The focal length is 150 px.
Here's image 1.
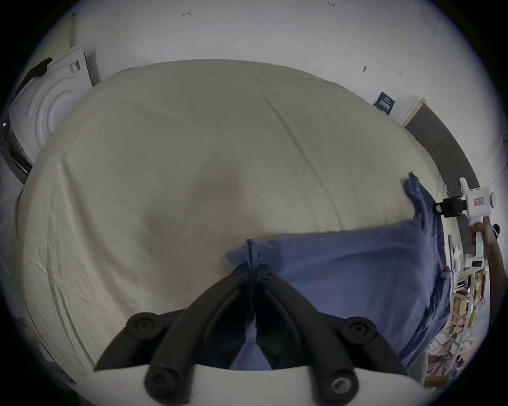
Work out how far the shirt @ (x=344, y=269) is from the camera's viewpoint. 148 mm
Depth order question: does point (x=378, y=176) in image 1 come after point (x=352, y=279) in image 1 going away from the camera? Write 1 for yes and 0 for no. 1
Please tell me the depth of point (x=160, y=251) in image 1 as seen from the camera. 113 mm
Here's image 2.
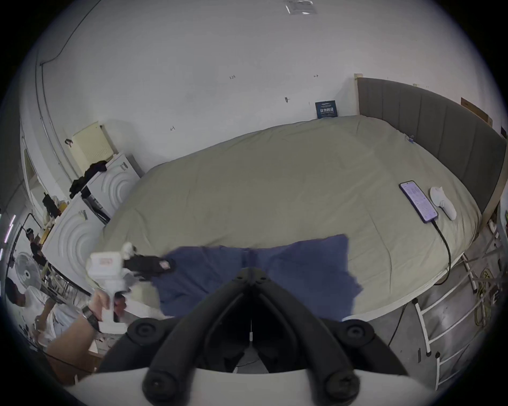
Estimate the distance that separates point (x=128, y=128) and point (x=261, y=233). 1658 mm
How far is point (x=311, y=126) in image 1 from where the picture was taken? 237 mm
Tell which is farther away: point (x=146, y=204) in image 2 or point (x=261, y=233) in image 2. Point (x=146, y=204) in image 2
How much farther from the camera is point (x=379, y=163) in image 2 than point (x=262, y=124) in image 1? 222 mm
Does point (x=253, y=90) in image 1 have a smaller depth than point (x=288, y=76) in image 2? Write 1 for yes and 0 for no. 1
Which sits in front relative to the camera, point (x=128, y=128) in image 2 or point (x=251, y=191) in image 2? Point (x=251, y=191) in image 2
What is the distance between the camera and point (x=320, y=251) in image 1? 142 mm
